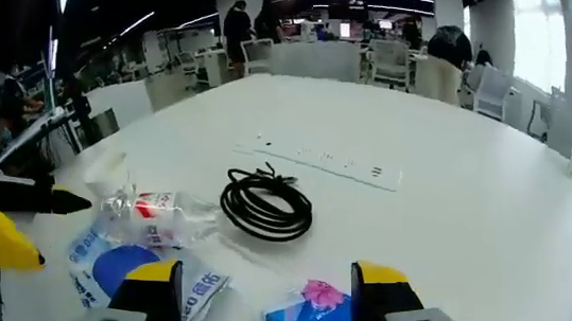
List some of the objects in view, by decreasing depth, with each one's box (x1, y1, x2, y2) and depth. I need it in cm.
- white office chair: [177, 52, 198, 75], 439.3 cm
- white office chair: [241, 39, 273, 75], 267.4 cm
- white office chair: [370, 40, 409, 88], 227.3 cm
- white power strip: [233, 138, 402, 192], 30.7 cm
- black coiled cable: [220, 163, 312, 242], 23.4 cm

